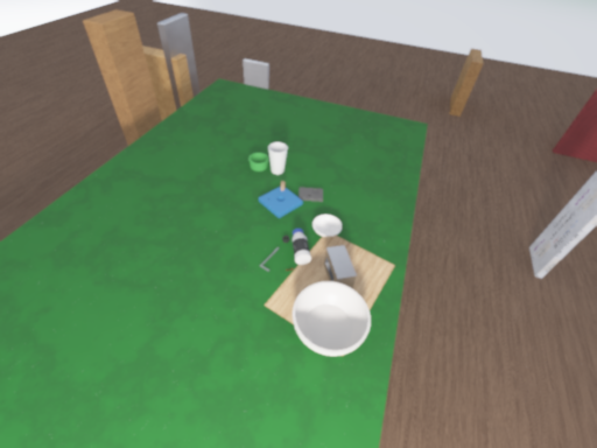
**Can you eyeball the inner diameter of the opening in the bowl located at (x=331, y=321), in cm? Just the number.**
17

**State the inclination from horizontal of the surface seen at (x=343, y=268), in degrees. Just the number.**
0

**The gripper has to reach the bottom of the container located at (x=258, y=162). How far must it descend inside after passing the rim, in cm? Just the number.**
3

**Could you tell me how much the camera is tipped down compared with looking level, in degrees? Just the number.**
46

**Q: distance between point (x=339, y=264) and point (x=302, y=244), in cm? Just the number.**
13

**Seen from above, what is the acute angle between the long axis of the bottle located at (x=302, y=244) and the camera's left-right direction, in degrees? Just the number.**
81

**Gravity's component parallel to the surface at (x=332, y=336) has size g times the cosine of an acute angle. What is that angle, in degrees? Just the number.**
90

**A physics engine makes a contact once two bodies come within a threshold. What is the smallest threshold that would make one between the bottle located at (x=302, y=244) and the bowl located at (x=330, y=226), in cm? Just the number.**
4

